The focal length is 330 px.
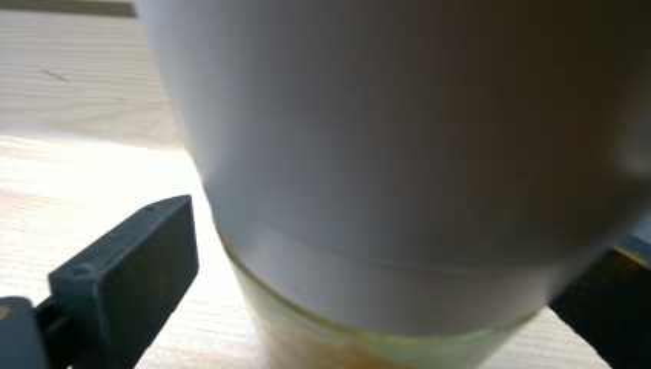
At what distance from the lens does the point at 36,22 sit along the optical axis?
13.08 inches

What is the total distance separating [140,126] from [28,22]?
0.768ft

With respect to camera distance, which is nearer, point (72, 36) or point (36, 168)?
point (36, 168)

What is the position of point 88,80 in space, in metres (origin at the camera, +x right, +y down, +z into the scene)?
(-0.188, -0.084, 0.264)

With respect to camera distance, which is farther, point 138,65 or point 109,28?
point 109,28

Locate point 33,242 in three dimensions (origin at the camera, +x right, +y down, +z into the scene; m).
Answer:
(-0.142, 0.028, 0.161)

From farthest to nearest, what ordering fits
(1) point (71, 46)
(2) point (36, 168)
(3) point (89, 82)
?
1. (1) point (71, 46)
2. (3) point (89, 82)
3. (2) point (36, 168)

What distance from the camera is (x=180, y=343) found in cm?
13.4

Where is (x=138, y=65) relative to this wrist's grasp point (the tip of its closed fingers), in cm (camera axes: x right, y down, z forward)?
(-16.9, -11.2, 17.3)

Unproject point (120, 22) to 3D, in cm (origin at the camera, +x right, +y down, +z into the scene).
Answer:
(-21.3, -17.1, 34.6)

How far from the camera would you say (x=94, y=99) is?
247mm

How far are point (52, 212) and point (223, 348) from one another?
12.1cm

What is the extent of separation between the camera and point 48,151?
0.205 metres

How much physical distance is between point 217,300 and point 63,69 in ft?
0.838

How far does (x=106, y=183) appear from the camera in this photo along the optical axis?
189 mm

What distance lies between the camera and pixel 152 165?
201 millimetres

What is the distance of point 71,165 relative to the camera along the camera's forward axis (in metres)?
0.198

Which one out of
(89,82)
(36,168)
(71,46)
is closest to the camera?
(36,168)

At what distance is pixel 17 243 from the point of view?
16.0 cm

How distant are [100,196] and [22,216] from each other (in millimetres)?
36

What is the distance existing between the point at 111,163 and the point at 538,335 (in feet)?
0.795

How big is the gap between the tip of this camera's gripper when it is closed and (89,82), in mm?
261

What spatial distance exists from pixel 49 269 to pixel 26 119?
0.446 feet

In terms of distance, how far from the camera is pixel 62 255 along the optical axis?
0.157m

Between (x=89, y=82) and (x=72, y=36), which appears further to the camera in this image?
(x=72, y=36)
